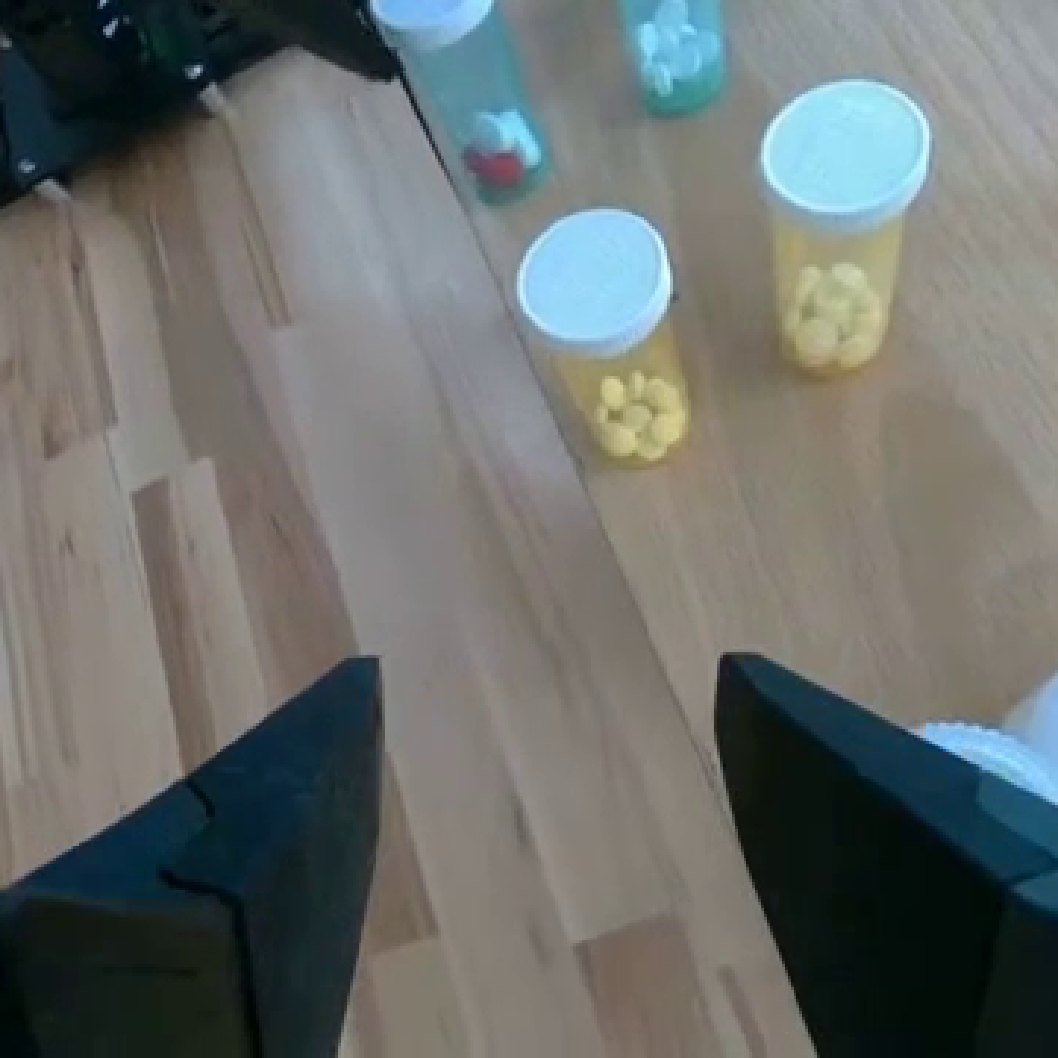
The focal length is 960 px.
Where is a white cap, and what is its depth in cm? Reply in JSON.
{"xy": [844, 160], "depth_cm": 15.6}
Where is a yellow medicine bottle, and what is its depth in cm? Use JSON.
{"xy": [595, 263], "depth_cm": 16.4}
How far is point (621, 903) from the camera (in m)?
0.32
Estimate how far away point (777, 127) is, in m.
0.16
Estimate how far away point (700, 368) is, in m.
0.22
